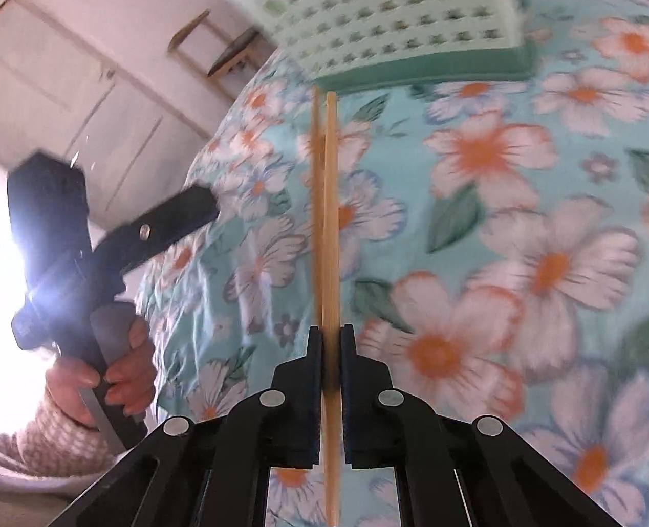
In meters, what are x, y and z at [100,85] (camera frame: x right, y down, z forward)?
(-1.245, -0.967, 1.190)

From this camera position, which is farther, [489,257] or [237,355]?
[237,355]

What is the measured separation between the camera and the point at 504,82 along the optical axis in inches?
5.08

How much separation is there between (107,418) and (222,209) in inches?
6.56

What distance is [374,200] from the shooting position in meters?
0.145

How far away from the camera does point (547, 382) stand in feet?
0.250

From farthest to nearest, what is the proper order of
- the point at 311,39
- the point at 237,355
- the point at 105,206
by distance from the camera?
1. the point at 105,206
2. the point at 311,39
3. the point at 237,355

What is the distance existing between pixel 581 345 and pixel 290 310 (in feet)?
0.402

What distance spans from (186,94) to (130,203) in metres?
0.697

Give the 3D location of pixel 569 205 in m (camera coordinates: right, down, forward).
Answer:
(0.092, -0.022, 0.090)

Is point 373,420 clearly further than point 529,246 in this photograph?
No

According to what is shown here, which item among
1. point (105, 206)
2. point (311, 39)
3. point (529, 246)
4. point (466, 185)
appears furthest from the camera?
point (105, 206)

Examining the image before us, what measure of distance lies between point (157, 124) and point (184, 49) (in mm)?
466

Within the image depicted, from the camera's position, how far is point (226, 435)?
0.203 ft

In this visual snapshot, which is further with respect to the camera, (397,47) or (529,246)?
(397,47)

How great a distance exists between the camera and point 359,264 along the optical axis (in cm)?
13.6

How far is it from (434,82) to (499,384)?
16.5cm

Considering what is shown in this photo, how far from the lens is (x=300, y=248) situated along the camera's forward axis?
0.522 ft

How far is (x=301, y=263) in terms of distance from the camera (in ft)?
0.506

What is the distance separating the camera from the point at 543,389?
0.076m

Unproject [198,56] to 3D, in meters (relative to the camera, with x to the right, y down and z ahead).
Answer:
(-0.698, -1.124, 1.347)

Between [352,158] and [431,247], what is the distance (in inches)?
2.89

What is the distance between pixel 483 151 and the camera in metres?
0.121
